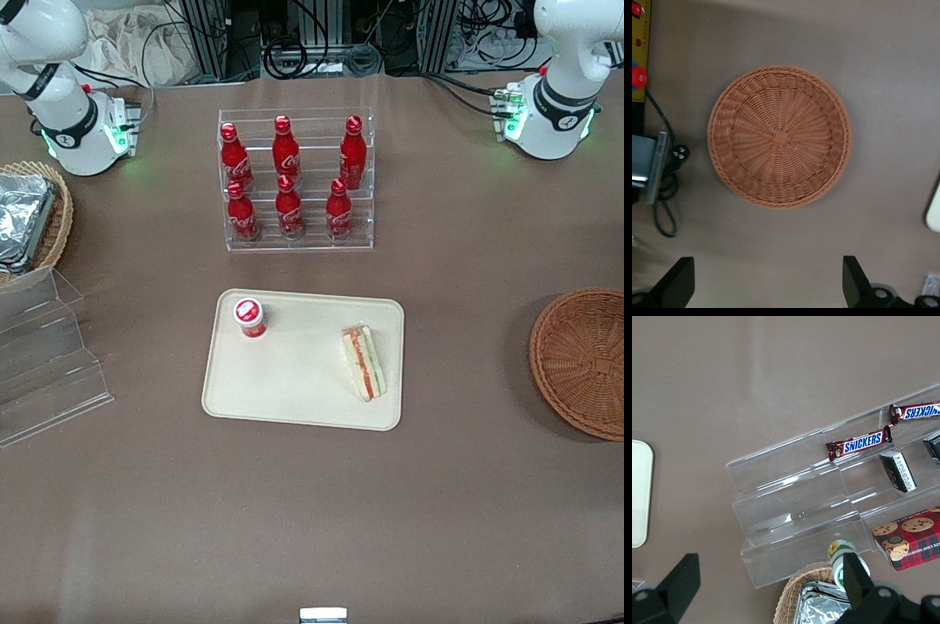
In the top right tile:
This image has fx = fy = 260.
distance camera the round reddish-brown woven wicker basket at (779, 135)
Give it in millimeters. Tell me briefly.
Answer:
The depth of the round reddish-brown woven wicker basket at (779, 135) is 559 mm.
Depth to the surface at (939, 166), please. Give it in millimeters. Tell me briefly.
Answer:
The camera sees the surface at (939, 166) at a depth of 566 mm.
What's the depth to the surface at (777, 293), in millimeters? Tell me briefly.
Answer:
From where the picture was taken, the surface at (777, 293) is about 648 mm away.
